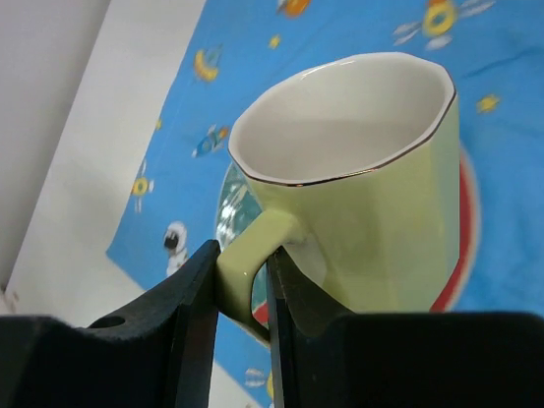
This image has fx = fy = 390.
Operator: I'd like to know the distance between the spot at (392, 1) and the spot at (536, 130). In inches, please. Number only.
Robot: 6.1
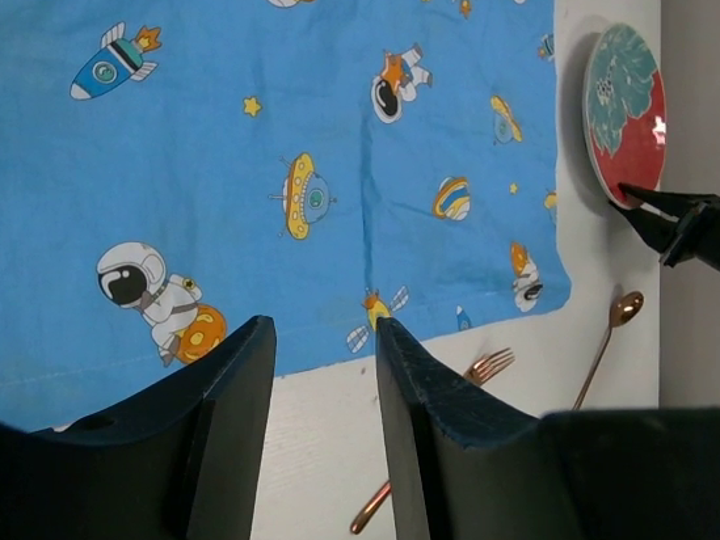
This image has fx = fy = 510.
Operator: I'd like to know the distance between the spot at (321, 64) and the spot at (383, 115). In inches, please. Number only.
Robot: 2.5
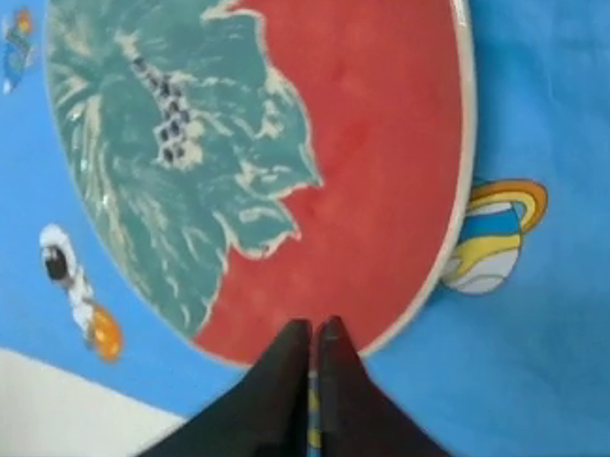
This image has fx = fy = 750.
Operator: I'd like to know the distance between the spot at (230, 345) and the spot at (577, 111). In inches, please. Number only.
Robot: 6.5
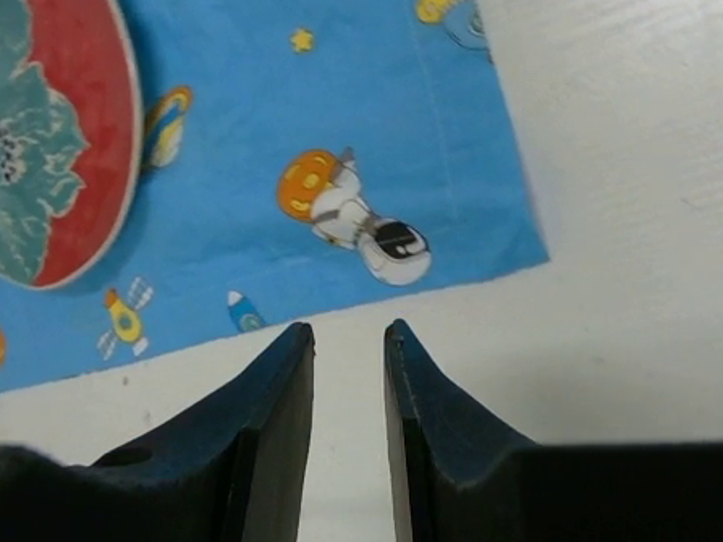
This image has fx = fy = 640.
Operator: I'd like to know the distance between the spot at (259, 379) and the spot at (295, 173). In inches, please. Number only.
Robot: 8.3
